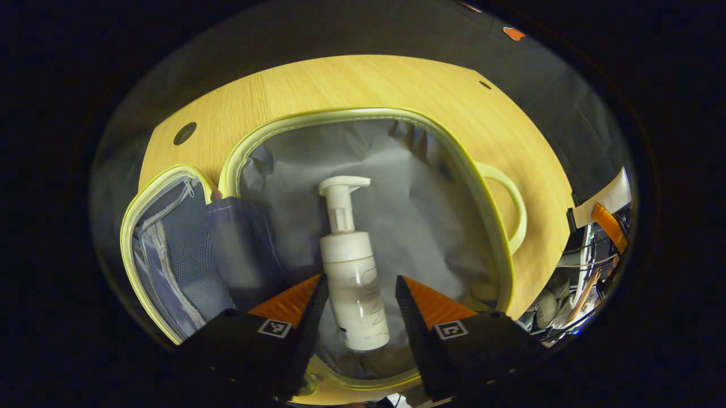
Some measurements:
What's the depth to the surface at (366, 310)?
122 mm
Checking: how far is the surface at (227, 163) from my camera right now?
128 mm
What is the true 3D distance from the surface at (378, 334) to the surface at (348, 260)?
83 mm
How much distance separates the camera from the surface at (345, 170)?
198 mm
The surface at (227, 163) from the surface at (345, 170), distance?
126 mm
does the surface at (343, 260) sit further than 200 mm away from the lens
no
